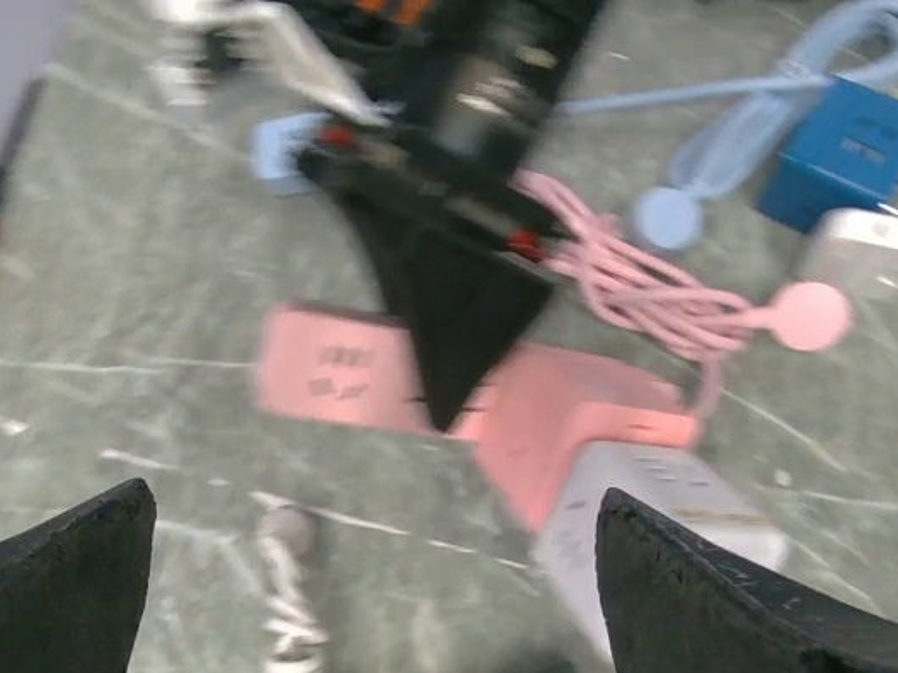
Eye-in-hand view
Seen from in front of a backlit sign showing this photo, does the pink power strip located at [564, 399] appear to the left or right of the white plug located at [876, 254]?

left

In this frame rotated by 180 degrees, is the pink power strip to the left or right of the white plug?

right

